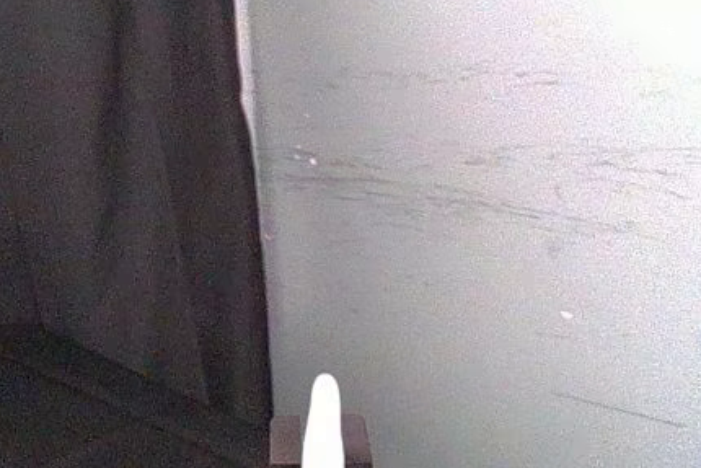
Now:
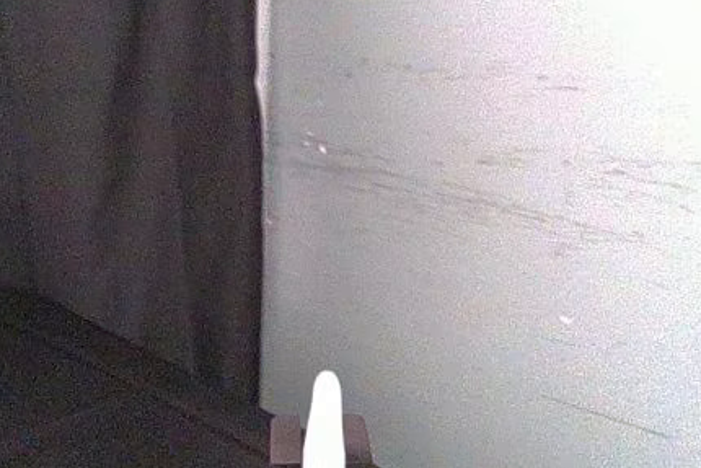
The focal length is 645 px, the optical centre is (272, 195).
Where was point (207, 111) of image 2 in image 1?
[196, 133]
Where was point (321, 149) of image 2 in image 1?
[312, 161]
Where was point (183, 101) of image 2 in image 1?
[171, 126]
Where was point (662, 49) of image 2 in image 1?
[637, 37]
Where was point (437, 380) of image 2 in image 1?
[446, 384]
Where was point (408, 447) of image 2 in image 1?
[423, 452]
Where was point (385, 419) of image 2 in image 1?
[398, 426]
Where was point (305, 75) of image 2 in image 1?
[289, 89]
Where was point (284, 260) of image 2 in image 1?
[285, 274]
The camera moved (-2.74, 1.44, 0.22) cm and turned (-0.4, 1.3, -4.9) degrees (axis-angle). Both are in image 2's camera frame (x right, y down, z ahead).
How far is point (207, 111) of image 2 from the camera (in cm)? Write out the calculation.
Same point in image 1: (196, 133)
Lens distortion: small
Corrected for the turn = (196, 133) rotated by (0.4, -1.3, 4.9) degrees = (187, 121)
Parallax in x = 187 - 207 = -20 px
Pixels from centre = 187 - 272 = -85 px
Depth = (focal length * move right - pixels from centre * move ahead) / parallax = (645 * (-2.74) - (-85) * 0.22) / (-20) = (-1767.3 - (-18.7)) / (-20) = -1748.6 / (-20) = 87.4 cm
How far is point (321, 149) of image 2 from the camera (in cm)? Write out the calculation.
Same point in image 1: (312, 161)
Lens distortion: small
Corrected for the turn = (312, 161) rotated by (0.4, -1.3, 4.9) degrees = (300, 159)
Parallax in x = 300 - 321 = -21 px
Pixels from centre = 300 - 272 = 28 px
Depth = (focal length * move right - pixels from centre * move ahead) / parallax = (645 * (-2.74) - 28 * 0.22) / (-21) = (-1767.3 - 6.16) / (-21) = -1773.46 / (-21) = 84.5 cm
